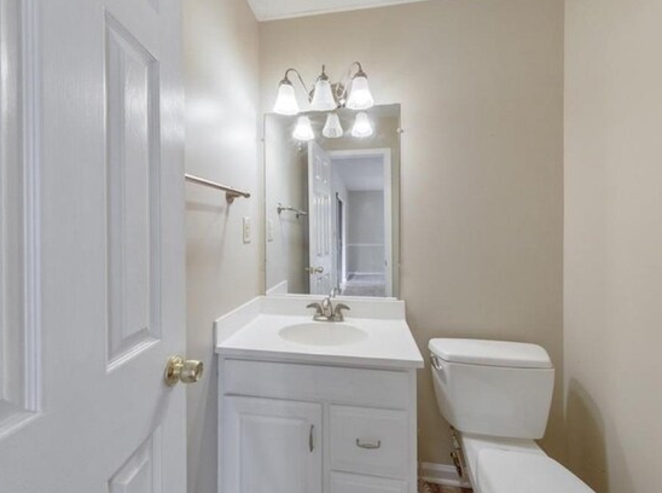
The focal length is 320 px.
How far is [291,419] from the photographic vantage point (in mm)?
1149

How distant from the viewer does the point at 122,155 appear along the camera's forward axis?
488 mm

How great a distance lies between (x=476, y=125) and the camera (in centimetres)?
149

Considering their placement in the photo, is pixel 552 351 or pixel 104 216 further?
pixel 552 351

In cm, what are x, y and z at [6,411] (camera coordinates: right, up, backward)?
(-33, -16, -32)

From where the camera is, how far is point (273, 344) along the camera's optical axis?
122 cm

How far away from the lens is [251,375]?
3.90 feet

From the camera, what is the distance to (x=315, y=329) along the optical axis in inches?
58.7

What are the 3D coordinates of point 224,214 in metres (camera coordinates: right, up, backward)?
(-0.43, 0.13, -1.27)

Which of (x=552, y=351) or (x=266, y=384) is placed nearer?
(x=266, y=384)

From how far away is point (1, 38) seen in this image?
316 millimetres

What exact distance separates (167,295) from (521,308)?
150cm

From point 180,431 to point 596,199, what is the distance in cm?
157

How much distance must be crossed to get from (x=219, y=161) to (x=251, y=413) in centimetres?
96

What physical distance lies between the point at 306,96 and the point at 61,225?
4.87 ft

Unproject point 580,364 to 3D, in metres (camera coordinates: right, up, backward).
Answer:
(1.06, -0.50, -1.34)

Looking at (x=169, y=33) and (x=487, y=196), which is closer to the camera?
(x=169, y=33)

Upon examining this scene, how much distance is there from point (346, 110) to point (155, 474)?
1.55 m

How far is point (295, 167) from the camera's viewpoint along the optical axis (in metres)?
1.67

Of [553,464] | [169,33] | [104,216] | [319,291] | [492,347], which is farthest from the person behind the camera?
[319,291]

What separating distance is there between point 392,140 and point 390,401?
117cm

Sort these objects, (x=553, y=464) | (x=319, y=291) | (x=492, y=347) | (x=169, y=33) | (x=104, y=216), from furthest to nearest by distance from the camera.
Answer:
(x=319, y=291) > (x=492, y=347) > (x=553, y=464) > (x=169, y=33) > (x=104, y=216)

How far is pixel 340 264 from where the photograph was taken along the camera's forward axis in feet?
5.41
